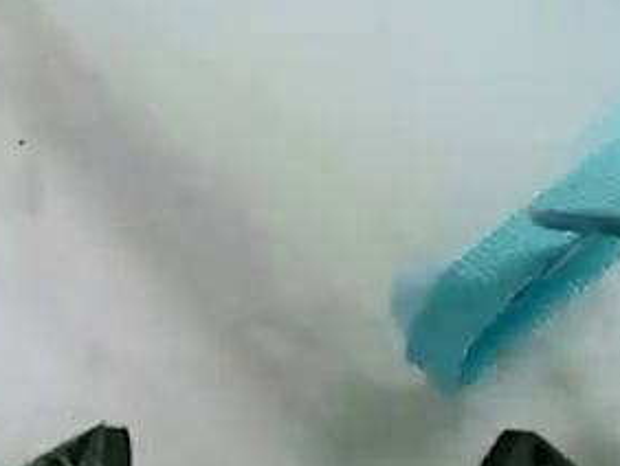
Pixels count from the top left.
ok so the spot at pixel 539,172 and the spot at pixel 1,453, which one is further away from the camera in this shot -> the spot at pixel 539,172
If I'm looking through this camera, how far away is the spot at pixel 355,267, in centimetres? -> 21 centimetres
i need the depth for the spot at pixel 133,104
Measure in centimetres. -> 24 centimetres
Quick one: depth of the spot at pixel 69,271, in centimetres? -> 21 centimetres
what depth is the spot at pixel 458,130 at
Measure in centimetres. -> 23 centimetres
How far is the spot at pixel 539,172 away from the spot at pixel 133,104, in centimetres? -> 9 centimetres
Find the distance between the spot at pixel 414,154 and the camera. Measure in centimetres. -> 22 centimetres
